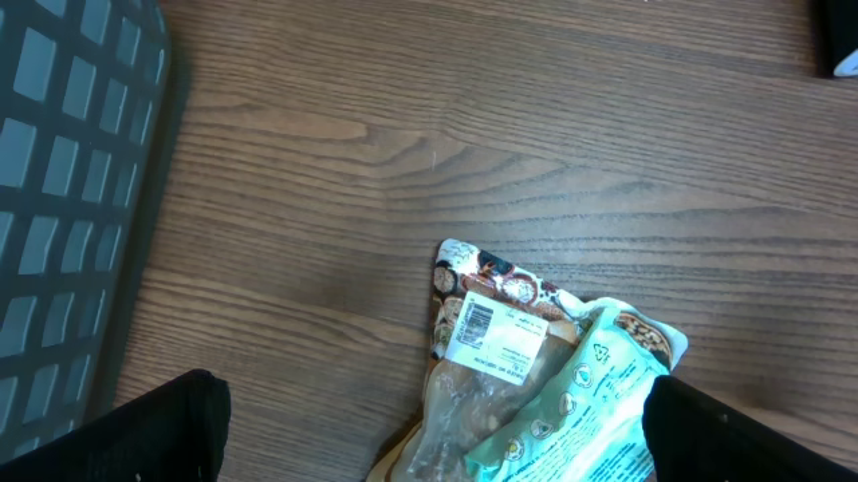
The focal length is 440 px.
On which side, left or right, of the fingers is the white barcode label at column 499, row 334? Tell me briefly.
Going by the photo, right.
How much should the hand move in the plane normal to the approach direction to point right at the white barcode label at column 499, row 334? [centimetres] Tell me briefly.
Move 3.8cm to the right and 7.9cm down.
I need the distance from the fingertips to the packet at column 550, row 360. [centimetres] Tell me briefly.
The gap is 16.3cm.
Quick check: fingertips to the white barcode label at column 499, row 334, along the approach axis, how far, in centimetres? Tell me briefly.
Close to 12.3cm.
